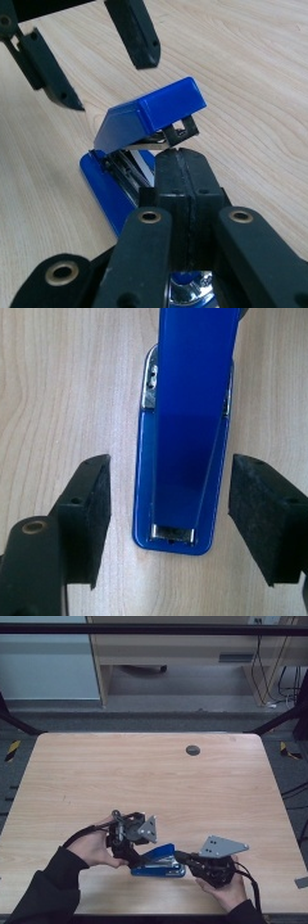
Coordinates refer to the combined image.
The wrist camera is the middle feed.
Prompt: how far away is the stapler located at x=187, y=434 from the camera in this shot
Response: about 11.4 cm

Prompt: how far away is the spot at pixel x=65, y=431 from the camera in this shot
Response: about 19.3 cm

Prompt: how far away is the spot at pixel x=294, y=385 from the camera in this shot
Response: about 18.9 cm

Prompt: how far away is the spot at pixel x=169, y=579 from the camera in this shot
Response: about 17.9 cm

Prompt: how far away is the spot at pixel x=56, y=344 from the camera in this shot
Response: about 20.1 cm

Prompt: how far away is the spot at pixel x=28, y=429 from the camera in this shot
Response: about 19.5 cm

